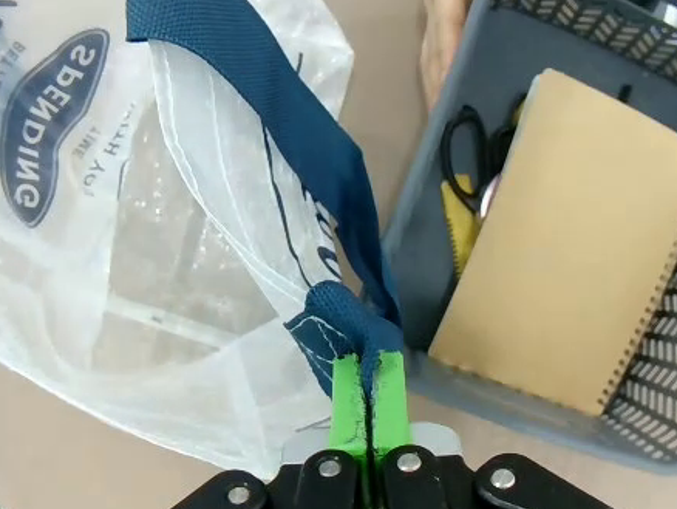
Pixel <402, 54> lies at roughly 41.8 centimetres from the camera.
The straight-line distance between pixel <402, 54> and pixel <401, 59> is 0.4 centimetres.
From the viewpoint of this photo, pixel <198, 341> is 41.5 centimetres away.
